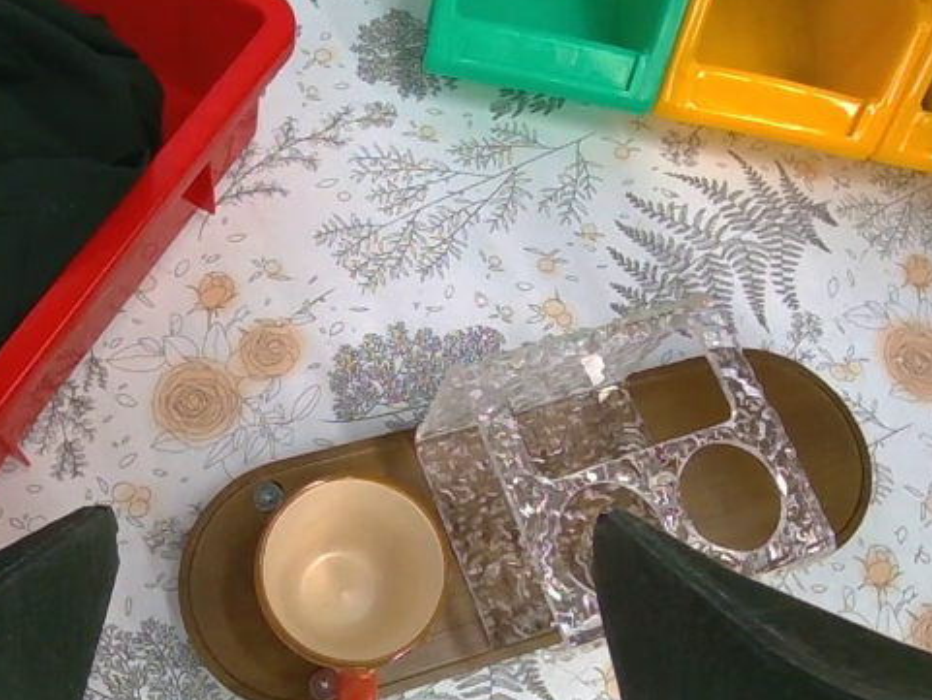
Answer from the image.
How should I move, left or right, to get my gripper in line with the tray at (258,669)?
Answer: Left.
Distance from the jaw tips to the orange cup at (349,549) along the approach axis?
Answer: 0.064m.
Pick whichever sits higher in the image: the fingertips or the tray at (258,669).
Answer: The fingertips.
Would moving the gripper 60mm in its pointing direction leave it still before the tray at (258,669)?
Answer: No.
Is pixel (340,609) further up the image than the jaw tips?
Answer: No.
